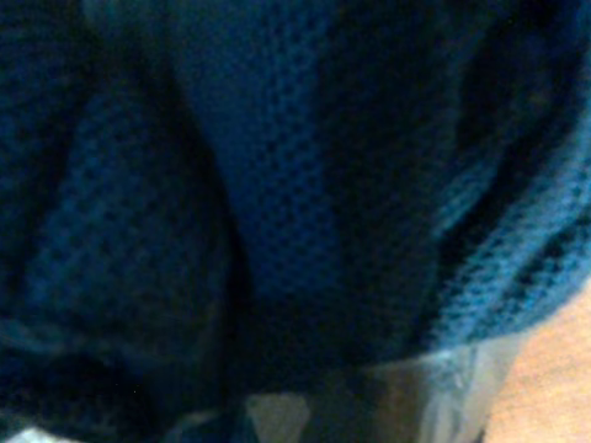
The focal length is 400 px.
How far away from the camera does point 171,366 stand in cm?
6.7

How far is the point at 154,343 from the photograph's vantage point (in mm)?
64

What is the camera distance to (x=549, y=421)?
4.84 inches

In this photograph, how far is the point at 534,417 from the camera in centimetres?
12.4

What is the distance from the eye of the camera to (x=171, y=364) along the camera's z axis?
6.7cm

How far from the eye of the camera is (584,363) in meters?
0.113

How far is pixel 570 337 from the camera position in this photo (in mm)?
111

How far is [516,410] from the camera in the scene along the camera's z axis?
125mm
